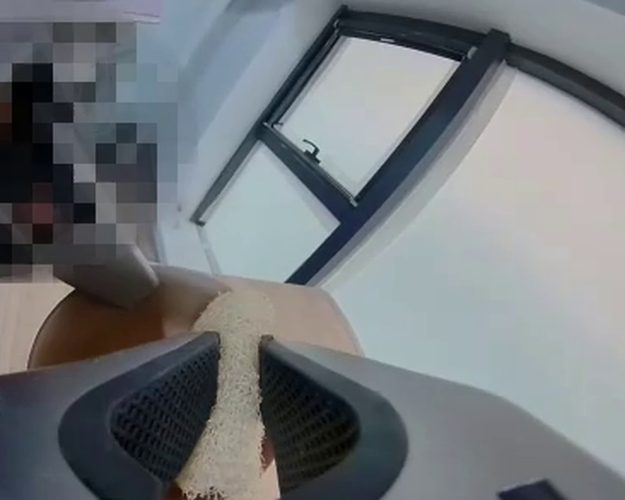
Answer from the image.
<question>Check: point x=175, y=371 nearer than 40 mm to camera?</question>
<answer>No.</answer>
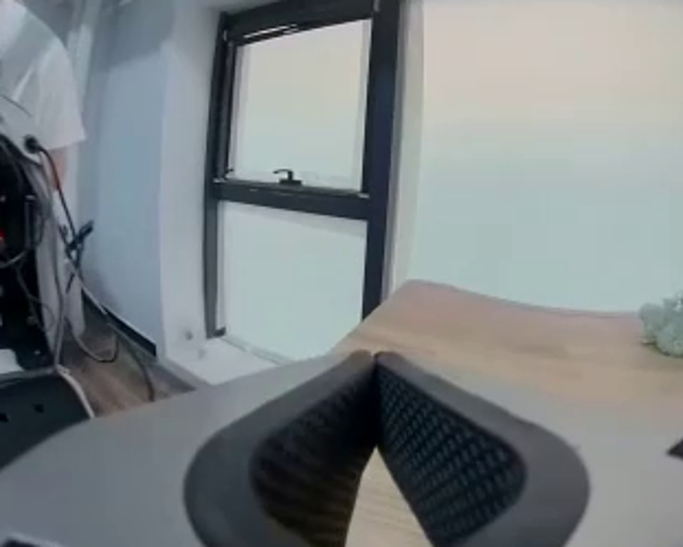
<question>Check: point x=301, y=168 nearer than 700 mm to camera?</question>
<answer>No.</answer>
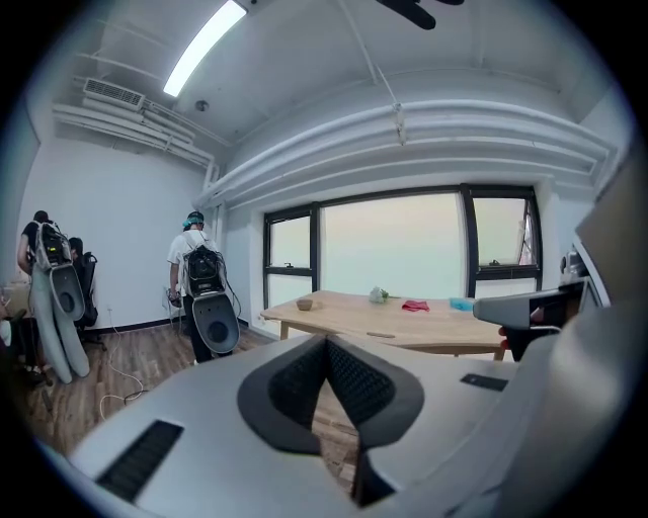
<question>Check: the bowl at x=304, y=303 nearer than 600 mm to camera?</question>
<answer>No.</answer>
